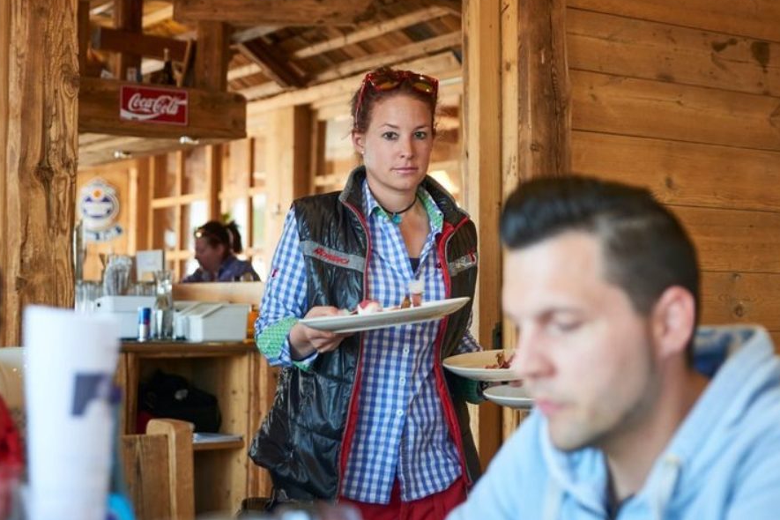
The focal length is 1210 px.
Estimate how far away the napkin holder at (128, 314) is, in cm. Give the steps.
Edge pixels: (93, 307), (153, 306)
Actual span ≈ 25.2 cm
Span in pixels = sqrt((153 - 93)^2 + (307 - 306)^2) = 60 px
Depth = focal length * actual span / span in pixels = 1210 * 25.2 / 60 = 508.2 cm
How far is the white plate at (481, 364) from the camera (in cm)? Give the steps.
Edge pixels: (442, 366), (511, 361)
Actual span ≈ 15.2 cm
Span in pixels = sqrt((511 - 442)^2 + (366 - 361)^2) = 69 px
Depth = focal length * actual span / span in pixels = 1210 * 15.2 / 69 = 266.6 cm
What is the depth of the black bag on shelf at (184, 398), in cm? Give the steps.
Edge pixels: (137, 402), (219, 402)
Actual span ≈ 34.2 cm
Span in pixels = 219 - 137 = 82 px
Depth = focal length * actual span / span in pixels = 1210 * 34.2 / 82 = 504.7 cm
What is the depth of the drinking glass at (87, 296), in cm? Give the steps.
Edge pixels: (87, 280), (87, 311)
Actual span ≈ 13.2 cm
Span in pixels = 311 - 280 = 31 px
Depth = focal length * actual span / span in pixels = 1210 * 13.2 / 31 = 515.2 cm
